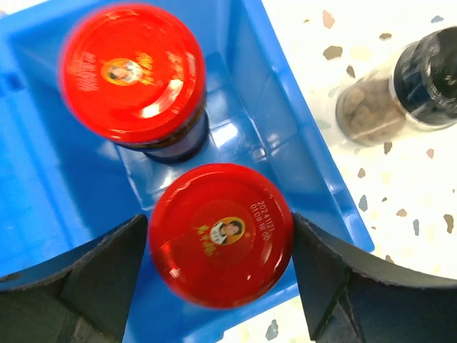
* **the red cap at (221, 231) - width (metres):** 0.064
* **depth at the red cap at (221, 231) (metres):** 0.122
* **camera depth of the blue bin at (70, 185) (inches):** 5.9
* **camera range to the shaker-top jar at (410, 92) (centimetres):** 17.6
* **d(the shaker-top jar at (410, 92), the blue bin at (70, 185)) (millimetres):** 211
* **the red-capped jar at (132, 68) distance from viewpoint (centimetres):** 12.5
